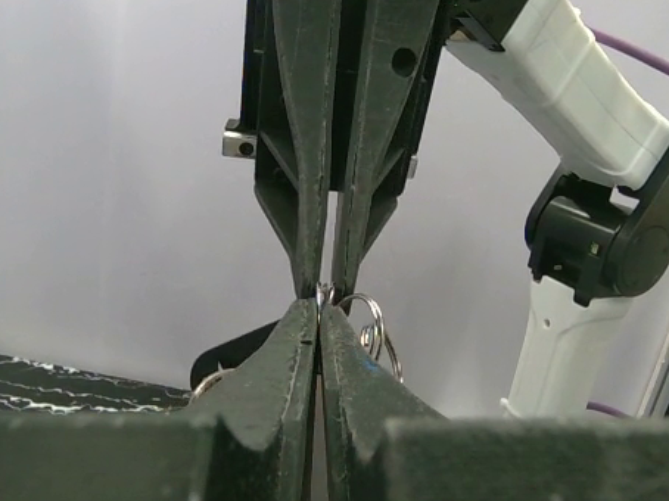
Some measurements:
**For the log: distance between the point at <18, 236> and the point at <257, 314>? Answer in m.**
0.363

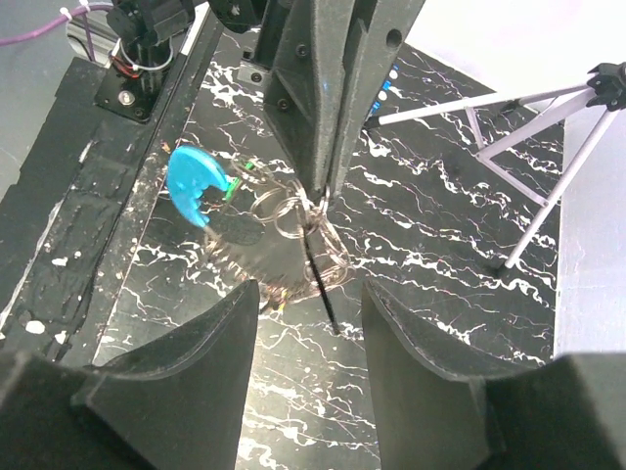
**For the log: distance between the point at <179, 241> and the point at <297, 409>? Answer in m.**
0.270

